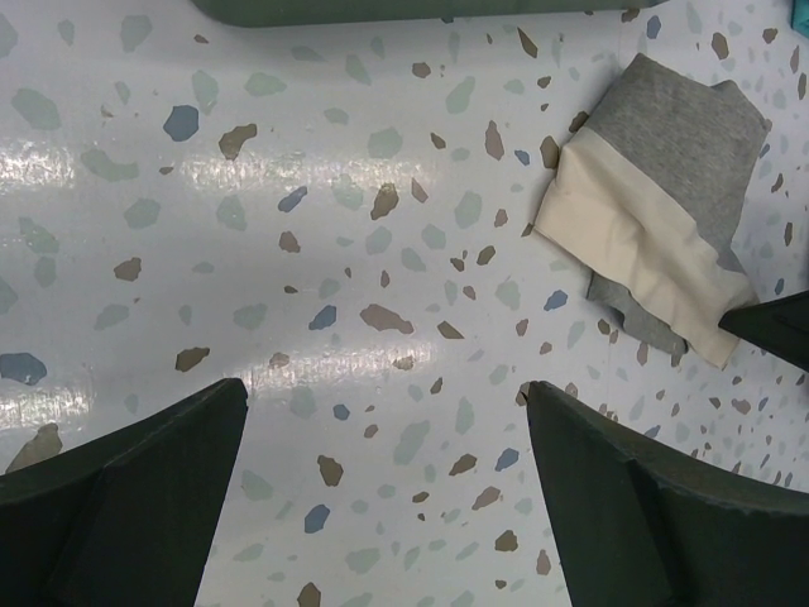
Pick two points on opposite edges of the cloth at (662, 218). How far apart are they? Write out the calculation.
Physical size: about 13.9 cm
Edge pixels: (624, 316), (714, 87)
Size in the image = sqrt((714 - 624)^2 + (316 - 87)^2) = 246 px
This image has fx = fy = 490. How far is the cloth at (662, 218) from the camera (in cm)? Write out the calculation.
Distance = focal length * physical size / size in the image = 490 * 13.9 / 246 = 27.7 cm
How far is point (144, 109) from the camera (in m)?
0.194
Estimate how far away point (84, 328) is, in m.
0.194
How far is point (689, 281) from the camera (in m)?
0.324
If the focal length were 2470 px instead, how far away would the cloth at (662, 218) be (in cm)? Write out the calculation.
Distance = focal length * physical size / size in the image = 2470 * 13.9 / 246 = 139.6 cm
